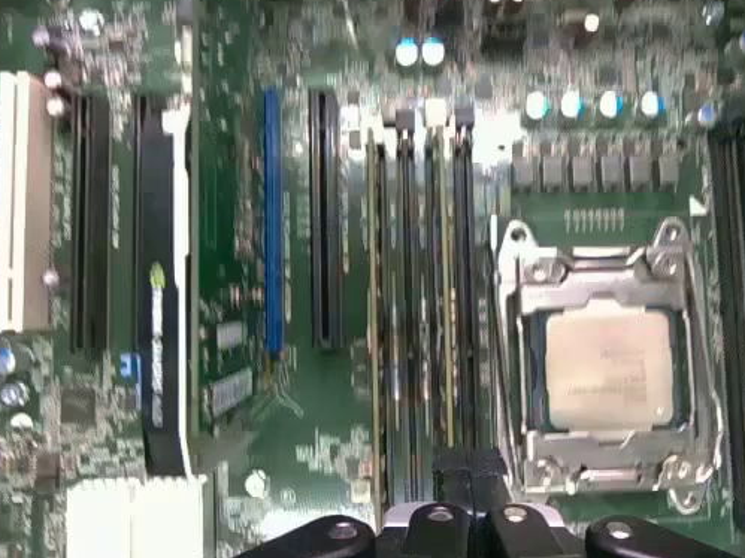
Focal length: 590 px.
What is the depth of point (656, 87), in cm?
21.7
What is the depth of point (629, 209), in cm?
21.3
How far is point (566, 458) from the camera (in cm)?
20.0
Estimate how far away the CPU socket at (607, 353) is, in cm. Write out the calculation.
True size ≈ 8.3 cm
Endpoints: (606, 248), (609, 490)
Size in the image = √((609 - 606)² + (490 - 248)²) = 242 px
Distance = focal length · true size / size in the image = 590 · 8.3 / 242 = 20.2 cm
